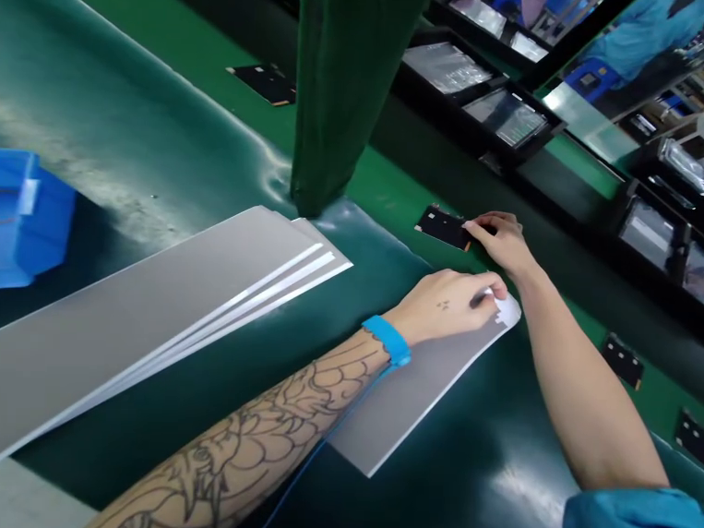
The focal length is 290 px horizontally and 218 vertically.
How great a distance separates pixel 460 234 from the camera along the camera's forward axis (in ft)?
1.341

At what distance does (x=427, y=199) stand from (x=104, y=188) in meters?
0.357

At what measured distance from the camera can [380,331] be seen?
0.295 meters

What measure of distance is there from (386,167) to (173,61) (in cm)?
38.3

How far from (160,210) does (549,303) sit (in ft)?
1.464

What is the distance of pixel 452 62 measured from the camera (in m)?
0.522

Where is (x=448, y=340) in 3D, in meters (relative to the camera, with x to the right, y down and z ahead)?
(0.117, 0.124, 0.350)

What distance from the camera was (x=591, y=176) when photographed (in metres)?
0.545

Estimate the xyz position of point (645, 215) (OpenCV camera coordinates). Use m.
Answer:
(0.709, -0.149, 0.533)

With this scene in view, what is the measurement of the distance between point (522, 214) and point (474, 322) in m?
0.335

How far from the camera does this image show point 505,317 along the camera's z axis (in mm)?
350

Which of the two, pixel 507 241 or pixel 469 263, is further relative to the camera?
pixel 469 263

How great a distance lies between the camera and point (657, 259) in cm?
48.5

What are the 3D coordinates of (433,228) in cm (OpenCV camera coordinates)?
(11.6, -6.7, 40.0)

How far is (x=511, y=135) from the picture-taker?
496mm

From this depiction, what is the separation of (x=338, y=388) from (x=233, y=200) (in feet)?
0.914

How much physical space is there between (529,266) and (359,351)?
23.9cm

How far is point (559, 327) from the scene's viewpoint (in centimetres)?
29.2

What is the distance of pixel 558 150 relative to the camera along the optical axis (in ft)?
1.767
